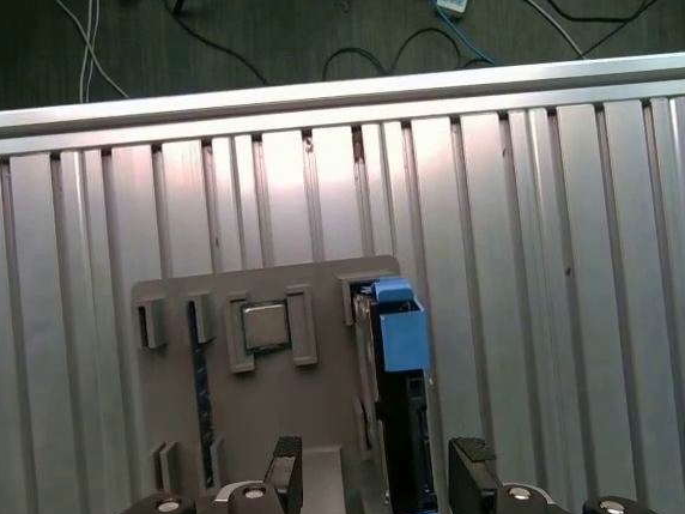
Where in the image do you see the upright disk, and how far from the camera (in cm)? Answer "can't see it" if you can't see it.
401,428, 21.7cm
Can you tell how far the point at 509,17 is from the camera?
123.2cm.
